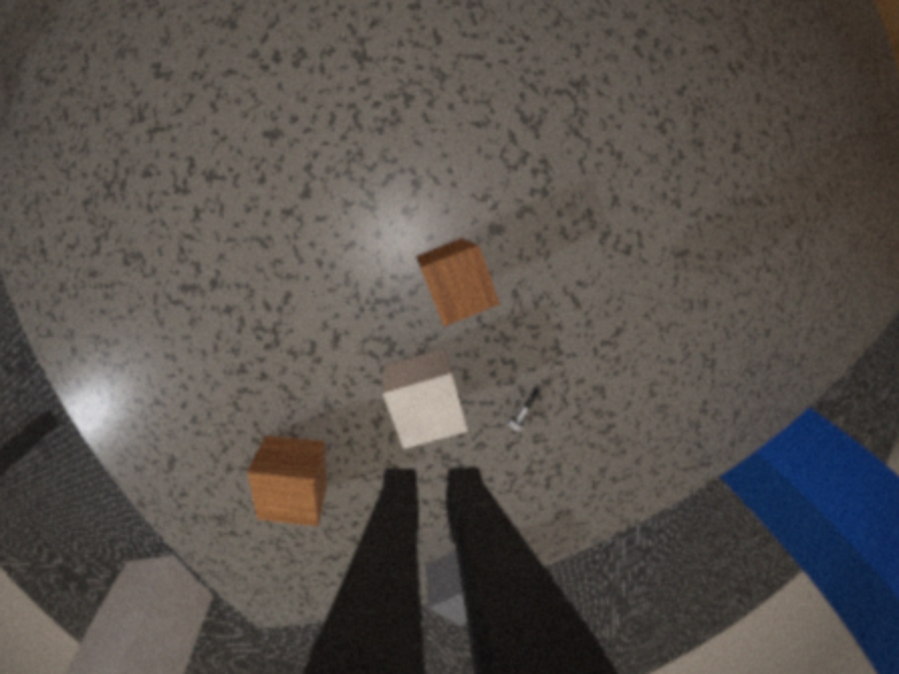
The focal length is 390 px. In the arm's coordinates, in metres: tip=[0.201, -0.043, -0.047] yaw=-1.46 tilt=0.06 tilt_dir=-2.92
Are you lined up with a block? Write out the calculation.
Block: at (422, 398)
Going straight down, the gripper lands at: (421, 407)
Error right in the image ≈ 0.001 m
Error up in the image ≈ 0.005 m
Image right, in the arm's axes = (cos(yaw), sin(yaw)) = (cos(-1.46), sin(-1.46)) = (0.111, -0.994)
Image up, in the arm's axes = (-sin(yaw), cos(yaw)) = (0.994, 0.111)
Move = error right · image right + error up · image up = 0.001 · (0.111, -0.994) + 0.005 · (0.994, 0.111) = (0.005, 0.000) m
Goal = tip + move = (0.201, -0.043) + (0.005, 0.000) = (0.206, -0.043) m
Length of the move = √(0.005² + 0.000²) = 0.005 m
Lined up (within 0.02 m)? 0.005 < 0.02, so yes
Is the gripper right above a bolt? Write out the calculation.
Bolt: at (525, 408)
Going straight down, the gripper lands at: (421, 407)
Error right in the image ≈ 0.054 m
Error up in the image ≈ -0.015 m
Image right, in the arm's axes = (cos(yaw), sin(yaw)) = (cos(-1.46), sin(-1.46)) = (0.111, -0.994)
Image up, in the arm's axes = (-sin(yaw), cos(yaw)) = (0.994, 0.111)
Move = error right · image right + error up · image up = 0.054 · (0.111, -0.994) + (-0.015) · (0.994, 0.111) = (-0.009, -0.055) m
Goal = tip + move = (0.201, -0.043) + (-0.009, -0.055) = (0.192, -0.098) m
Length of the move = √((-0.009)² + (-0.055)²) = 0.056 m
Lined up (within 0.02 m)? 0.056 ≥ 0.02, so no
